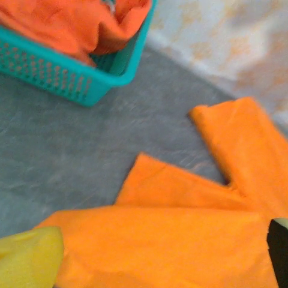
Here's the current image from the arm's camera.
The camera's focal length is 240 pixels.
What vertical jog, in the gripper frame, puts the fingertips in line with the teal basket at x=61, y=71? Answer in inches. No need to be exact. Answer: 1 in up
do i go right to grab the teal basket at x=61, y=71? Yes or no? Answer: No
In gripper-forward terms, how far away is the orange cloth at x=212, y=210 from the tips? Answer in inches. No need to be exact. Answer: About 9 in
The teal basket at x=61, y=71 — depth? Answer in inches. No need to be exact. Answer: About 12 in
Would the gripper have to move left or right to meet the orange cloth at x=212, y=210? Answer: Right
